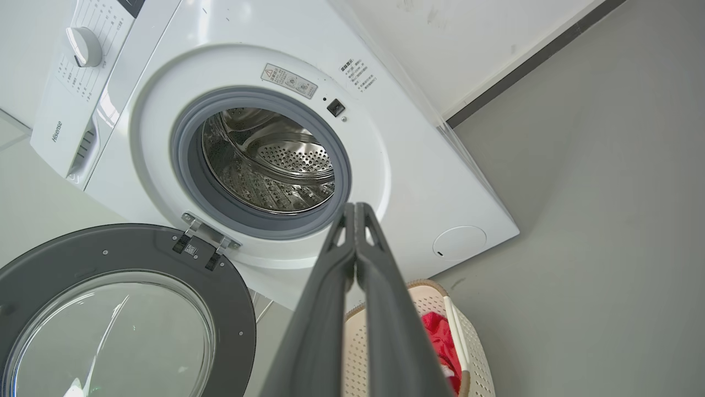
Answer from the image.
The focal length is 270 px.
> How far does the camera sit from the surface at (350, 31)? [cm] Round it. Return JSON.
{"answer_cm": 36}
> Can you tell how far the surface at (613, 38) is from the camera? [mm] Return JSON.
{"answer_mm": 728}
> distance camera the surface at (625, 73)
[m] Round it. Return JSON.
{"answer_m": 0.64}
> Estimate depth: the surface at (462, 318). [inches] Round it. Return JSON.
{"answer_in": 18}
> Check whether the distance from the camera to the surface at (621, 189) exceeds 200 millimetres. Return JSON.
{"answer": true}
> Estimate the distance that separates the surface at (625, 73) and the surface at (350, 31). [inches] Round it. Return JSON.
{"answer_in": 29}
